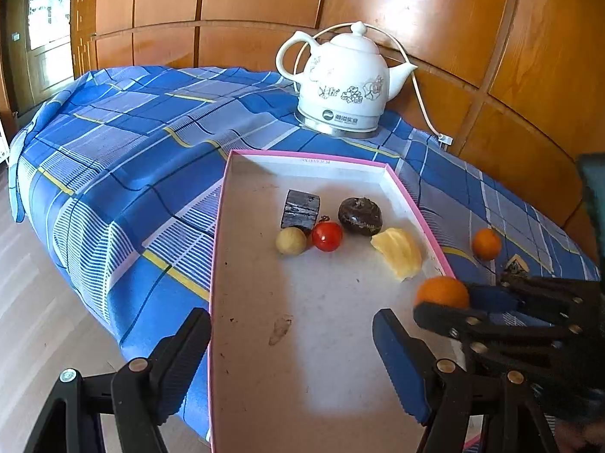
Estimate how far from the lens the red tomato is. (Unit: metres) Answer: about 0.21 metres
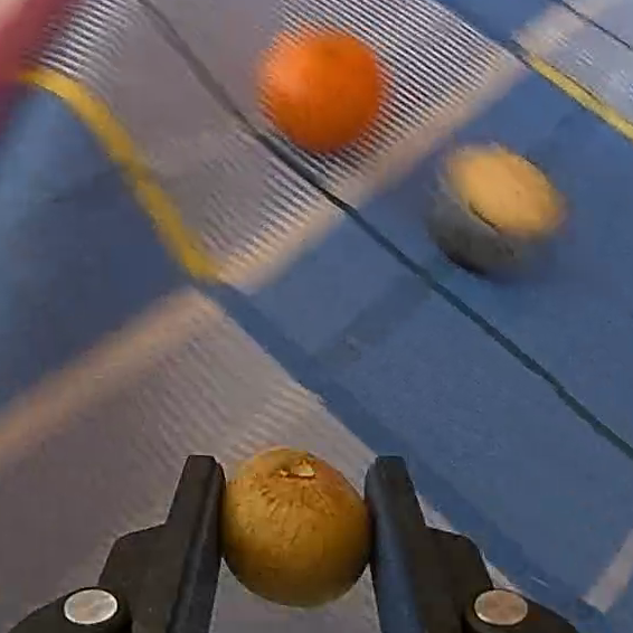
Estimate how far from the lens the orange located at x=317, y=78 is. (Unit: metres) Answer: about 0.20 metres
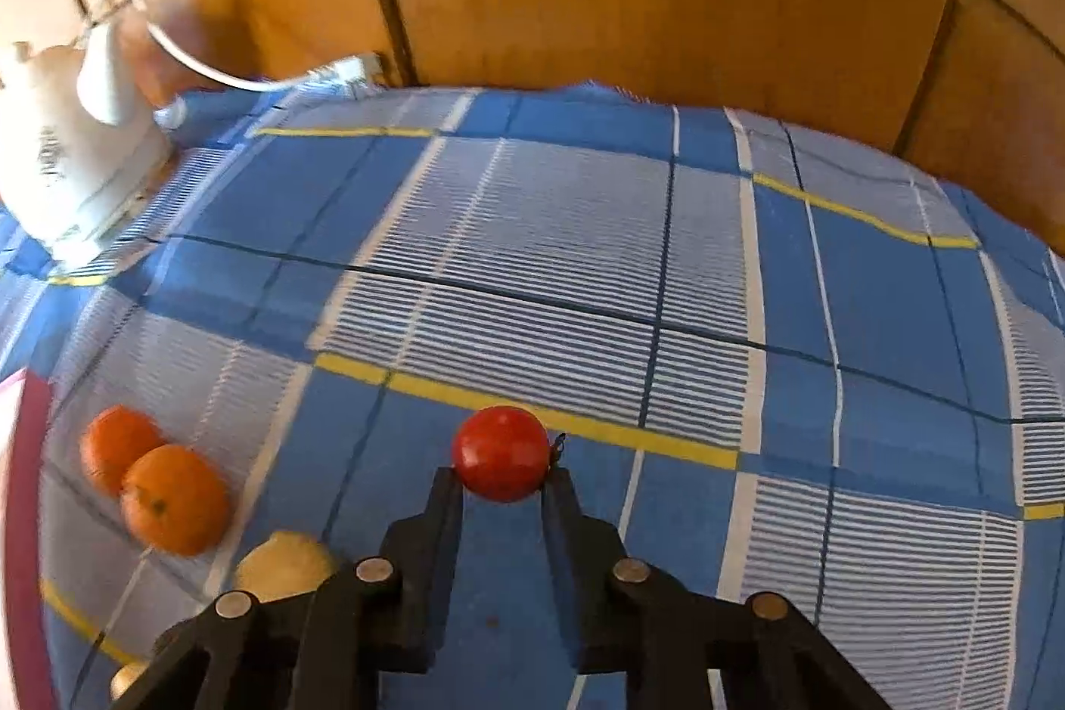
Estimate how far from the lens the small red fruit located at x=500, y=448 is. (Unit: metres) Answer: about 0.11 metres
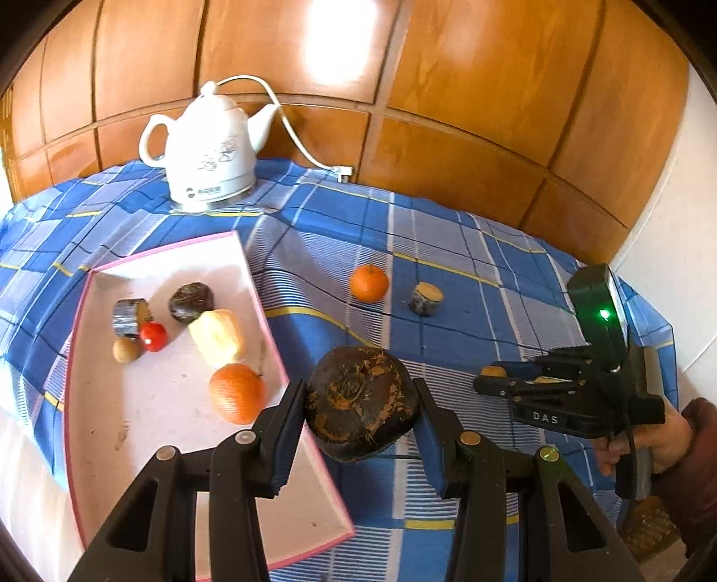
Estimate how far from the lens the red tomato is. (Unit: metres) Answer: about 0.18 metres
